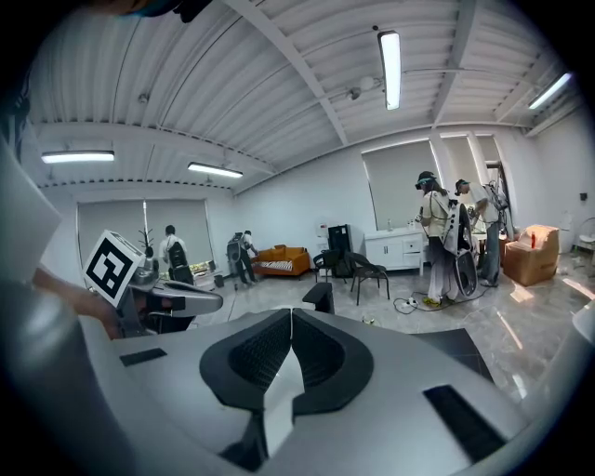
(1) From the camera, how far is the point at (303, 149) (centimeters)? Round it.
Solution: That's 278 centimeters.
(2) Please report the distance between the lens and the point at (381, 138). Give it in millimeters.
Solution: The camera is 2301 millimeters from the point at (381, 138).
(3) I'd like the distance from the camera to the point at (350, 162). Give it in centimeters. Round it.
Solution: Maybe 267 centimeters.
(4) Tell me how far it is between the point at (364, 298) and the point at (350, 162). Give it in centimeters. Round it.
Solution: 265 centimeters
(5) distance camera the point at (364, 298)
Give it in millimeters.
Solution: I'd say 1744 millimeters.
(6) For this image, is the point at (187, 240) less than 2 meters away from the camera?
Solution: no
